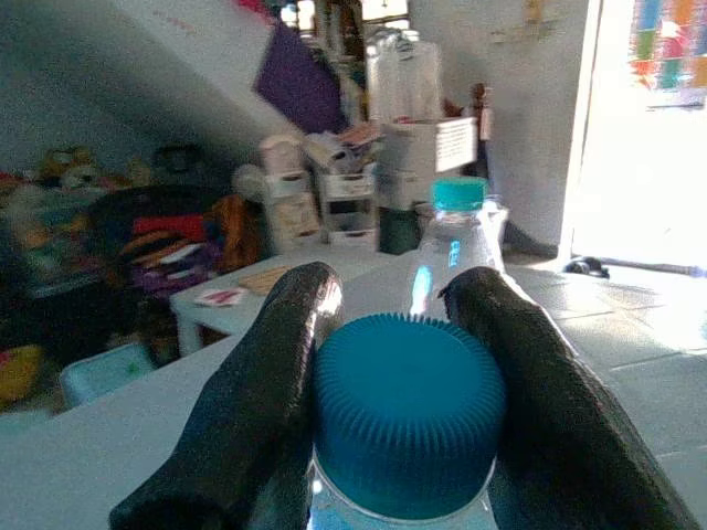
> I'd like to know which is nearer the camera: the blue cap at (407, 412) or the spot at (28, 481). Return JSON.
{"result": "blue cap at (407, 412)"}
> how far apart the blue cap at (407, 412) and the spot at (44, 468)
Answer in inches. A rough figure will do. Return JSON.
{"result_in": 16}
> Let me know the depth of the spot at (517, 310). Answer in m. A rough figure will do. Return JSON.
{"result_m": 0.08}
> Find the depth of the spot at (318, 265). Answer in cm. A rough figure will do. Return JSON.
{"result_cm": 10}
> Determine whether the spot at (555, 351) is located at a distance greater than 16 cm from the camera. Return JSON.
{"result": false}
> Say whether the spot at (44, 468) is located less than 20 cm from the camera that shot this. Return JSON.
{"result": false}
